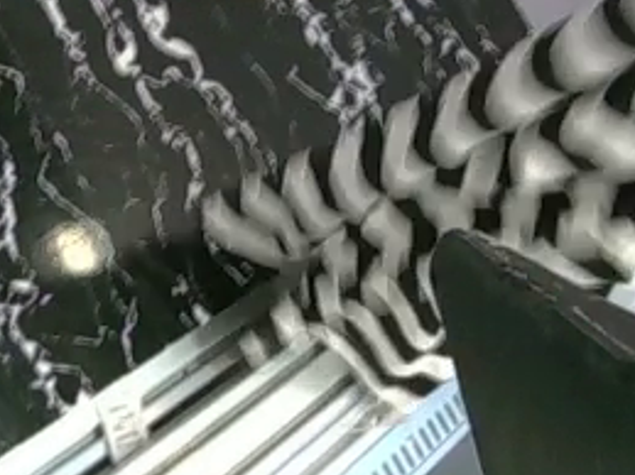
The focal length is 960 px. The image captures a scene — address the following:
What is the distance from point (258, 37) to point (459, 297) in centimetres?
60.2

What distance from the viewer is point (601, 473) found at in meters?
0.102

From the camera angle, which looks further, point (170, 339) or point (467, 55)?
point (467, 55)

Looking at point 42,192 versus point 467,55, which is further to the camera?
point 467,55

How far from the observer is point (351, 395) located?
2.258ft

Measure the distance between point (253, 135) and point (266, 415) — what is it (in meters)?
0.196

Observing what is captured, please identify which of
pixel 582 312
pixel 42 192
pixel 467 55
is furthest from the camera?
pixel 467 55

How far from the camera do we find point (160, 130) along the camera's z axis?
643mm

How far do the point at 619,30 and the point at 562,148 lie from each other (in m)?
0.060

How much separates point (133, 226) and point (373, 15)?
312 millimetres

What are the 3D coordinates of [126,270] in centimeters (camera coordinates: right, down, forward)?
(-12.1, 2.1, 60.1)

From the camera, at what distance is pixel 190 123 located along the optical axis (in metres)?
0.661

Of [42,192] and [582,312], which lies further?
[42,192]

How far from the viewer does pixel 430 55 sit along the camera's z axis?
837 millimetres

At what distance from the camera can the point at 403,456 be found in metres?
0.702

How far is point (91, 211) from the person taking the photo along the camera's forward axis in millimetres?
596

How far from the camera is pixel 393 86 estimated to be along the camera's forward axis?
2.618 feet

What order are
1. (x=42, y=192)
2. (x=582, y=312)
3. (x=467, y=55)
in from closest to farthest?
(x=582, y=312)
(x=42, y=192)
(x=467, y=55)

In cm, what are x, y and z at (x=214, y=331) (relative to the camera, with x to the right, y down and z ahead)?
(-6.8, 6.0, 63.2)

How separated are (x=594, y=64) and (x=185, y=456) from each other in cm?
35.2

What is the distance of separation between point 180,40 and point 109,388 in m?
0.252

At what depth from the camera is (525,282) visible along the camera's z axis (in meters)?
0.122

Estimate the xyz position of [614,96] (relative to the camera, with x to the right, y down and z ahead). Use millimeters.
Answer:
(112, -55, 380)
